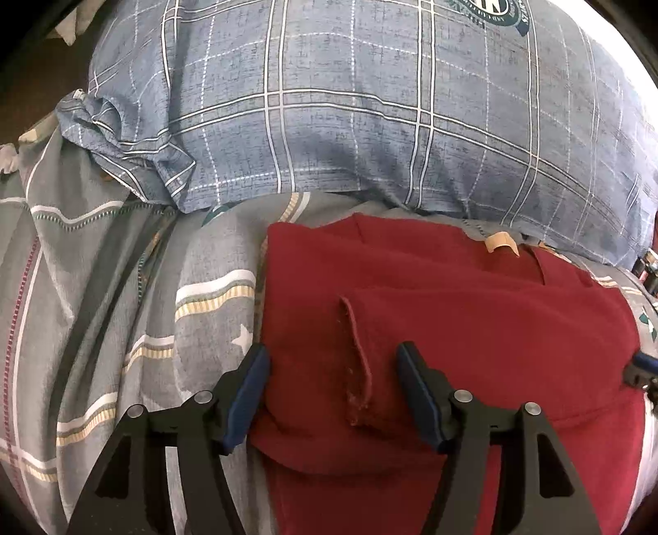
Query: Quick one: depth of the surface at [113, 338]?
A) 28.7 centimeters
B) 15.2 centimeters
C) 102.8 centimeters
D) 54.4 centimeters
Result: B
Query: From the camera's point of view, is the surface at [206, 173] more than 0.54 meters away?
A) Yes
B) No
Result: B
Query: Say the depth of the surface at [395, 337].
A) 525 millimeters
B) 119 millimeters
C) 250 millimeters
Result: B
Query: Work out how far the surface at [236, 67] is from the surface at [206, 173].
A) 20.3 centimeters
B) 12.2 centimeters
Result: B
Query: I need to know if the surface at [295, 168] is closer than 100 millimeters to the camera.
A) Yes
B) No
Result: B
